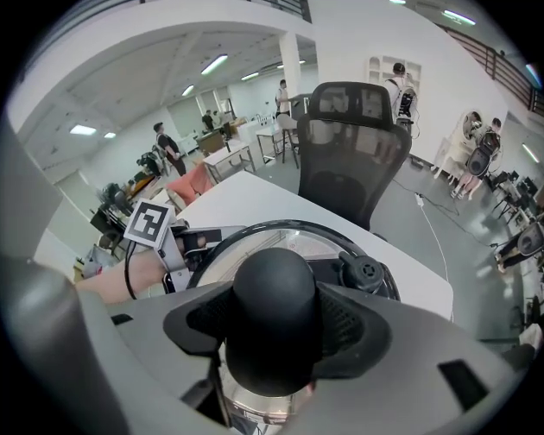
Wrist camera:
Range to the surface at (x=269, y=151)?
Somewhere near 2.83 m.
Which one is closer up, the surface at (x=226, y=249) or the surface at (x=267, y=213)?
It looks like the surface at (x=226, y=249) is nearer.
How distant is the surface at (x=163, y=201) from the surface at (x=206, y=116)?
It comes to 4.99 m.
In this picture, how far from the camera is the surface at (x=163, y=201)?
Maybe 1.49 m.
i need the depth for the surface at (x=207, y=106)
About 4.30 m from the camera.
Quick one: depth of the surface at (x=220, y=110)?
4.68 m.
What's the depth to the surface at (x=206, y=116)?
I'd say 4.31 m.
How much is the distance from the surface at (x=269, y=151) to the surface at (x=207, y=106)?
Roughly 4.47 m in a straight line.
